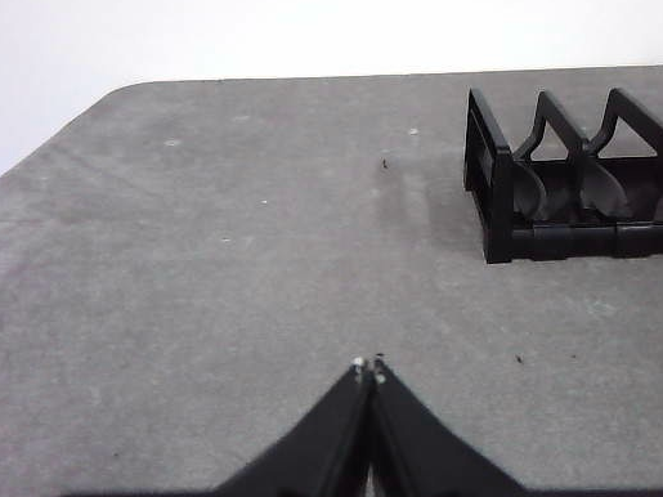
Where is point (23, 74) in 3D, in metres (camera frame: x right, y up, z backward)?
(-0.386, 0.220, -0.771)

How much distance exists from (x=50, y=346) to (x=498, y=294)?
0.855ft

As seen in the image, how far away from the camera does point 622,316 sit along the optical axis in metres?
0.324

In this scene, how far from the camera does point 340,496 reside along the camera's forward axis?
91 millimetres

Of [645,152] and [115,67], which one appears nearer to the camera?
[645,152]

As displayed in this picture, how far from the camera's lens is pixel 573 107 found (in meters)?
0.611

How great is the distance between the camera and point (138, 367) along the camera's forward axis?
1.049ft

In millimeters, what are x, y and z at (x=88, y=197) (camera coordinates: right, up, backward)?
(-201, 42, -502)

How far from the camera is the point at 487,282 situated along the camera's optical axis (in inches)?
14.18

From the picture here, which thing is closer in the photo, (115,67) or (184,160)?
(184,160)

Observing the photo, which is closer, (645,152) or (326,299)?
(326,299)

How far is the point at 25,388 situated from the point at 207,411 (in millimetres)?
102

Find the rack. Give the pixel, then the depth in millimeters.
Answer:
[590,196], 409 millimeters

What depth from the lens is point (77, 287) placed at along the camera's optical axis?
1.279ft

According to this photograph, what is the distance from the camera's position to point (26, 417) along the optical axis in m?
0.296

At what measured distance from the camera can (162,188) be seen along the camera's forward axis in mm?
507

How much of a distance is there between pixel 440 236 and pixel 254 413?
19.2cm

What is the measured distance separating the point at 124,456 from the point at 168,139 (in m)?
0.394
